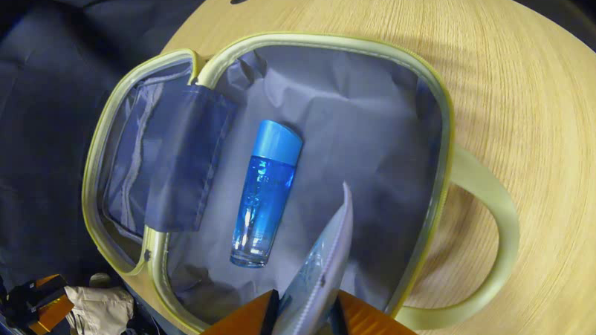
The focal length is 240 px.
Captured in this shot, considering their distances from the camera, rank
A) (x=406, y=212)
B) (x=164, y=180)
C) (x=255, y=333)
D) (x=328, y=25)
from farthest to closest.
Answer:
(x=328, y=25) → (x=164, y=180) → (x=406, y=212) → (x=255, y=333)

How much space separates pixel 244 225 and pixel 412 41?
0.293m

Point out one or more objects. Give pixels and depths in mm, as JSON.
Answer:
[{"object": "tube", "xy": [316, 281], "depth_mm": 95}, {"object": "blue bottle", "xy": [266, 194], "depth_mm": 209}, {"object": "suitcase", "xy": [297, 102], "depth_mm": 238}]

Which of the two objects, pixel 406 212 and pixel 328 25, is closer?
pixel 406 212

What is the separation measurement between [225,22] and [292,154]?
1.087 ft

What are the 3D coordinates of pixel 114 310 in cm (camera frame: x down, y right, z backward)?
(55.4, -67.1, -50.6)

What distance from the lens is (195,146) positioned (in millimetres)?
218

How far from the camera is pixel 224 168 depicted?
248mm

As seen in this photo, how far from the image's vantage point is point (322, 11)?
27.2 centimetres

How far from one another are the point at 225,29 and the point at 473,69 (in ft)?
1.223

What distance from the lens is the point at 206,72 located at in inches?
8.31

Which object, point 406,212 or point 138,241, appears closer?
point 406,212

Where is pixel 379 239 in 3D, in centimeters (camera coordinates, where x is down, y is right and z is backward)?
(6.5, 6.7, -17.9)

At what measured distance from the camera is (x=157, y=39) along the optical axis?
50.8cm

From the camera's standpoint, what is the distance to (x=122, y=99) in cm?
30.1

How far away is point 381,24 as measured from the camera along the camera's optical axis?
0.239 meters

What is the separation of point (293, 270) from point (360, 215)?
8.9 centimetres

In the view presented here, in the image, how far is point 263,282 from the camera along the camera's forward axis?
0.707ft
